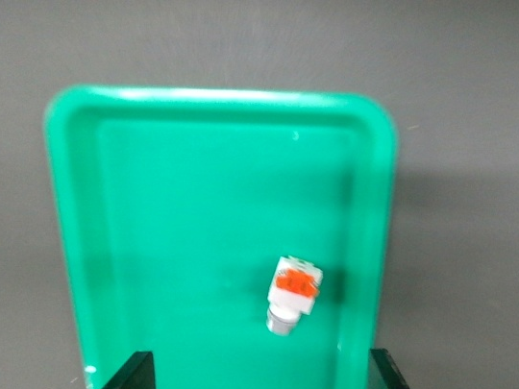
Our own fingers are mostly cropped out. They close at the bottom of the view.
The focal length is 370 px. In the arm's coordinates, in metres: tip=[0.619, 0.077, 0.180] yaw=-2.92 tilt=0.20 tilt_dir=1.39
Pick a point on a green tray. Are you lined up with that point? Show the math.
Green tray: at (185, 187)
Where the gripper would land: (289, 251)
Offset right in the picture: about -0.089 m
Offset up in the picture: about 0.058 m
Picture right, in the arm's axes = (cos(yaw), sin(yaw)) = (cos(-2.92), sin(-2.92)) = (-0.976, -0.220)
Picture up, in the arm's axes = (-sin(yaw), cos(yaw)) = (0.220, -0.976)
Move = offset right * picture right + offset up * picture up = -0.089 * (-0.976, -0.220) + 0.058 * (0.220, -0.976) = (0.100, -0.037) m
Goal = tip + move = (0.619, 0.077) + (0.100, -0.037) = (0.719, 0.040) m
Length of the move = sqrt(0.100^2 + (-0.037)^2) = 0.107 m
Lined up (within 0.02 m)? 0.107 >= 0.02, so no
